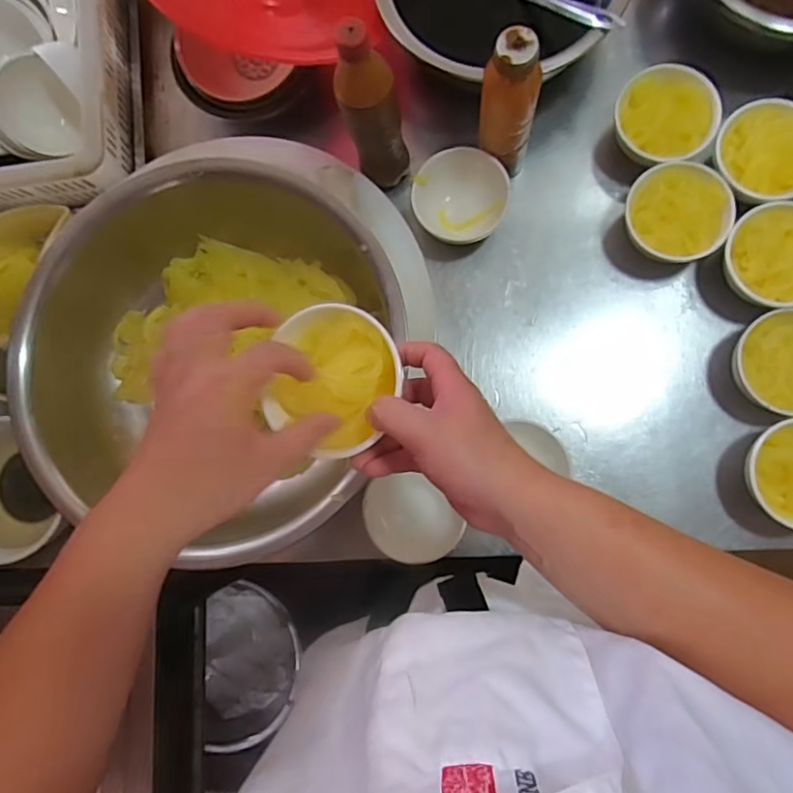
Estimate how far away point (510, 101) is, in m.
0.593
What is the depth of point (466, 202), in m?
0.639
